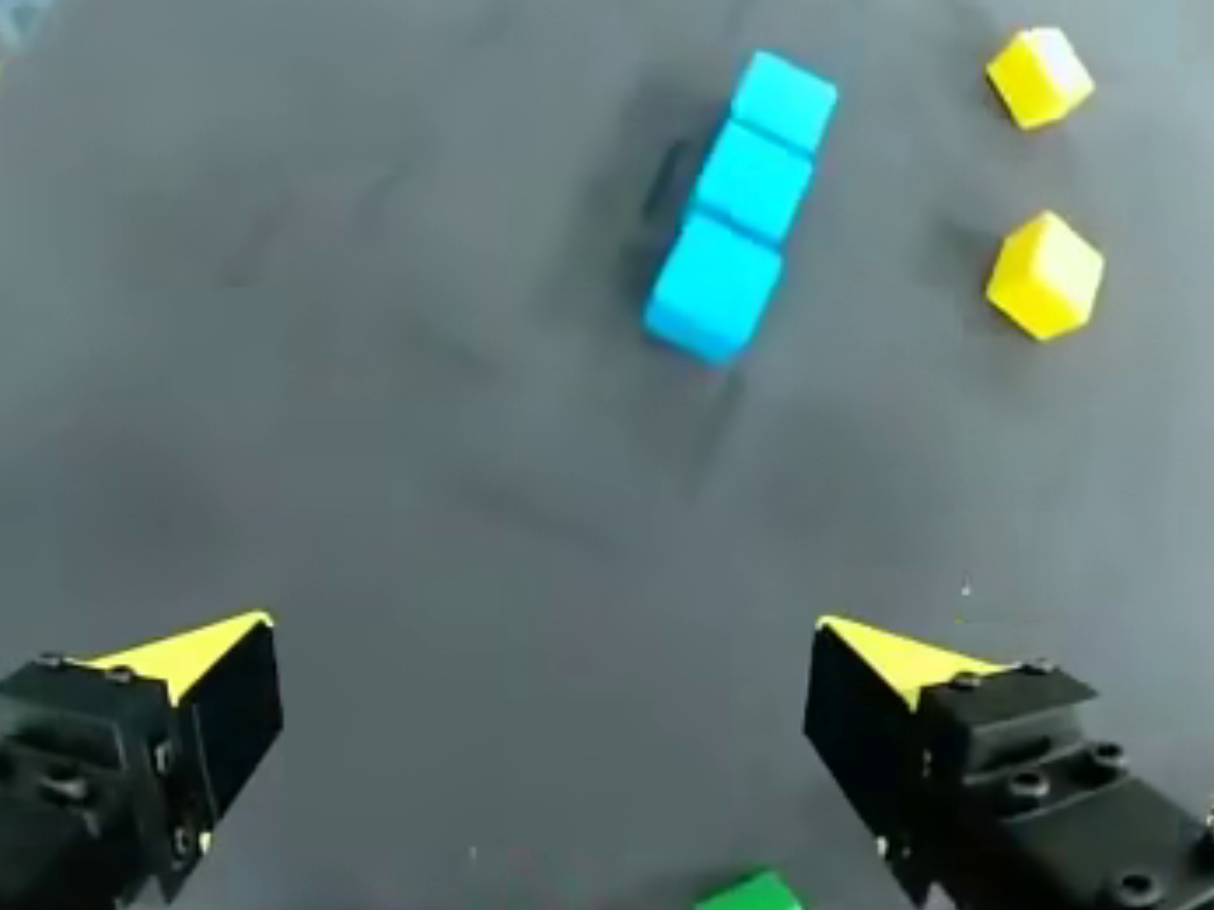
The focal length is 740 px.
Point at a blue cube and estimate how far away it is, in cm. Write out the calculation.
Position in the image: (722, 274)
Opposite edges: (663, 267), (760, 315)
Size in the image = sqrt((760 - 663)**2 + (315 - 267)**2) = 108 px
Real size ~ 3.2 cm
Distance = focal length * real size / size in the image = 740 * 3.2 / 108 = 21.9 cm
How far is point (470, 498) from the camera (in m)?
0.221
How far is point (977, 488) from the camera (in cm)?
22.3
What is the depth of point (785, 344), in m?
0.234
